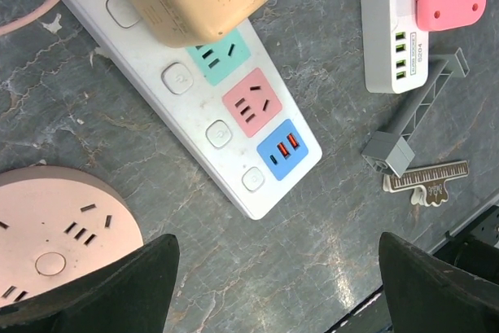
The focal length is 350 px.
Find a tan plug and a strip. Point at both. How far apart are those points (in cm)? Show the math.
Tan plug: at (191, 20), depth ≈ 14.2 cm
Strip: at (207, 106), depth ≈ 21.7 cm
Difference in the image plane ≈ 1.8 cm
Depth difference = 21.7 − 14.2 = 7.5 cm
Straight-line distance = √(difference in the image plane² + depth difference²) = √(1.8² + 7.5²) = 7.7 cm
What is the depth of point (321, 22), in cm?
27.8
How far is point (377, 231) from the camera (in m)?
0.393
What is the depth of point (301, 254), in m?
0.339
